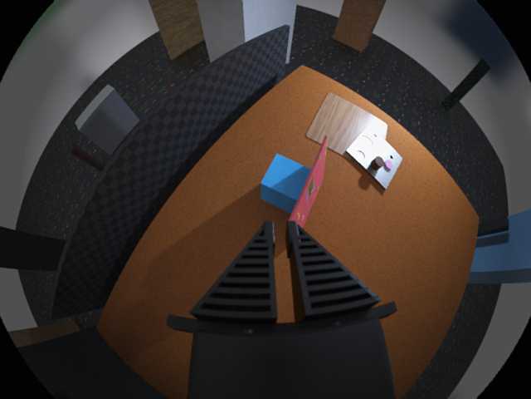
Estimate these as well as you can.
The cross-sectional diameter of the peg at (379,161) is 3.5 cm.
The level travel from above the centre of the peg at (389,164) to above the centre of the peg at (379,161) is 5.7 cm.
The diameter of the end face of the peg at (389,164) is 3.2 cm.
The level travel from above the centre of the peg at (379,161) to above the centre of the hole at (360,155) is 5.6 cm.
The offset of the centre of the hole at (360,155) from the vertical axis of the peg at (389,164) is 10.7 cm.
